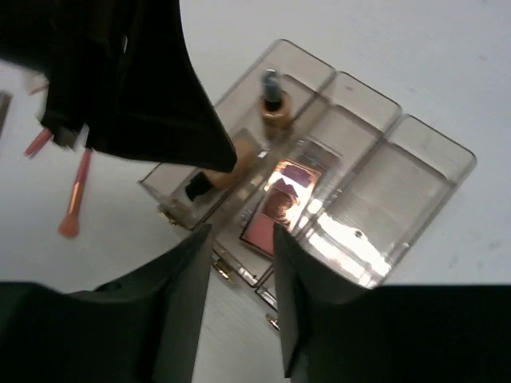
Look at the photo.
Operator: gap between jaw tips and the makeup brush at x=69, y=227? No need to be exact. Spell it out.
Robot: Three hundred twenty-five millimetres.
